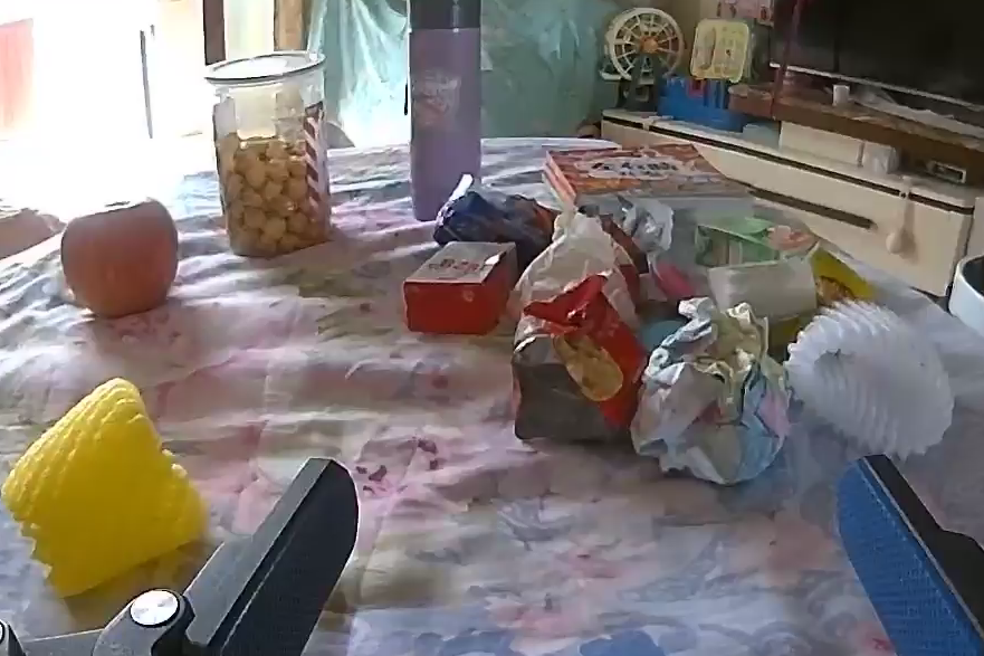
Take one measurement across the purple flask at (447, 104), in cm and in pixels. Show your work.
True span ≈ 5.9 cm
Endpoints: (408, 105), (481, 104)
Apparent span = sqrt((481 - 408)^2 + (105 - 104)^2) = 73 px
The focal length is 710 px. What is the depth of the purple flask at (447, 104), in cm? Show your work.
Distance from the camera = focal length * true span / apparent span = 710 * 5.9 / 73 = 57.4 cm
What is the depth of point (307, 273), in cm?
43.6
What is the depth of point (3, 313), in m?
0.354
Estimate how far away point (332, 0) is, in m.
1.850
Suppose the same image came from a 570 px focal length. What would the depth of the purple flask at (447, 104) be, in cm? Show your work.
Distance from the camera = focal length * true span / apparent span = 570 * 5.9 / 73 = 46.1 cm
